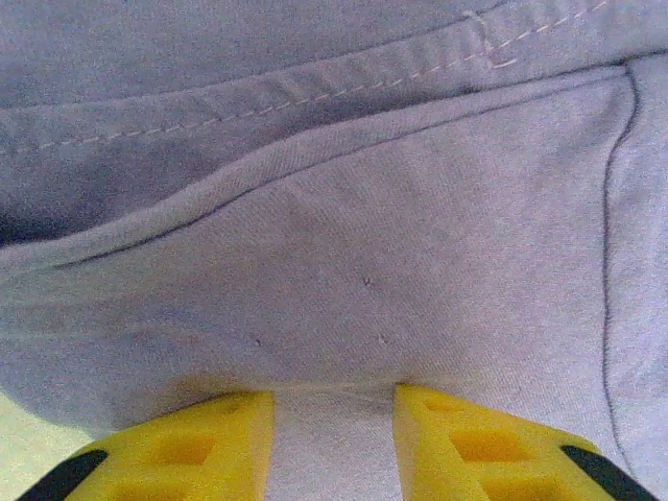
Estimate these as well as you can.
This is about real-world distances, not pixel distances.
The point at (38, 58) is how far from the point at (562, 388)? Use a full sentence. The distance separating the point at (562, 388) and the point at (38, 58) is roughly 12.2cm.
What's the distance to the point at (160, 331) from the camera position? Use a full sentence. The distance from the camera to the point at (160, 331) is 8.0cm.
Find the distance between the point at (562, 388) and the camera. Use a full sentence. The z-distance from the camera to the point at (562, 388) is 9.5cm.
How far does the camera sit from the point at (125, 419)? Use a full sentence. The distance between the lens and the point at (125, 419) is 8.3cm.
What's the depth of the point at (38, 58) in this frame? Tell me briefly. The depth of the point at (38, 58) is 6.4cm.
